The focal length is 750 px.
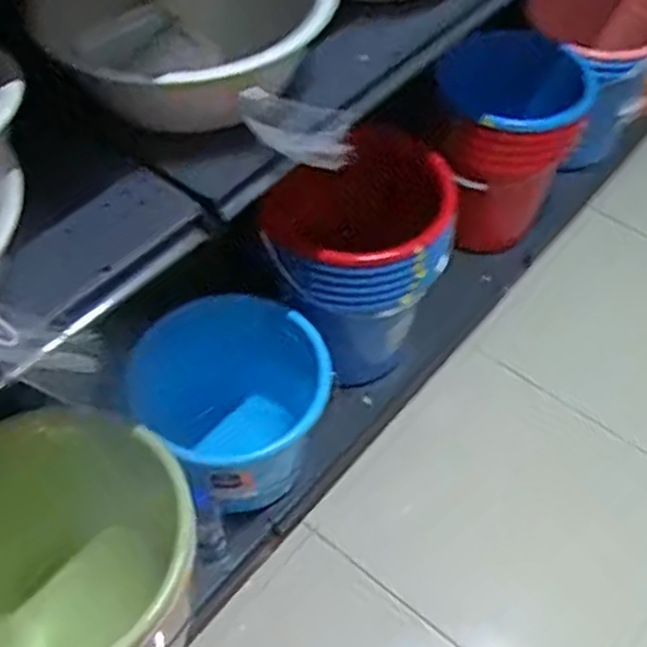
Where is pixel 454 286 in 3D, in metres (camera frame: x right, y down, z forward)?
(0.283, -0.079, 1.647)

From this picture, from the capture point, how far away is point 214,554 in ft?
4.35

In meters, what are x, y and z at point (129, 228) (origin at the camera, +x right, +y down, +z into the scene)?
(-0.206, -0.100, 0.798)

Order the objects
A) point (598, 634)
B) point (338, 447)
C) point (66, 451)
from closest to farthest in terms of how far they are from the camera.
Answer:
point (66, 451) → point (338, 447) → point (598, 634)

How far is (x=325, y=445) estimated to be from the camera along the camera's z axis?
4.904 ft

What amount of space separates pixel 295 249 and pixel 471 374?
31.55 inches

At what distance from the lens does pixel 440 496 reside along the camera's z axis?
6.895 ft

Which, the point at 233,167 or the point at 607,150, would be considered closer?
the point at 233,167

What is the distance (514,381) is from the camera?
79.63 inches

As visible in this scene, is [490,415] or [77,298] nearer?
[77,298]

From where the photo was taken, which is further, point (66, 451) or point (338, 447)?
point (338, 447)

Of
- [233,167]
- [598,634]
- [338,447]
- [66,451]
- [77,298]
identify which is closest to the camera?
[77,298]

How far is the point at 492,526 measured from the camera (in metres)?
2.07

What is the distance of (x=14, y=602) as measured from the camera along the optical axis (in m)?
1.32

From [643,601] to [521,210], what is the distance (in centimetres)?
104.5

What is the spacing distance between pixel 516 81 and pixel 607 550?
1213mm

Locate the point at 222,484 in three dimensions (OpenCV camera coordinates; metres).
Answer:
(-0.173, 0.276, 1.282)

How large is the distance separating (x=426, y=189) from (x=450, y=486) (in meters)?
0.95

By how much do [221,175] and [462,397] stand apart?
1.37 metres

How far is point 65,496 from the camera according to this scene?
1.34 m

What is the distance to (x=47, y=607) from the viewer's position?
4.270 ft

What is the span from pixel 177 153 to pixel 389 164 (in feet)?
2.21

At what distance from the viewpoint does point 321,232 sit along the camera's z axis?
141.3cm
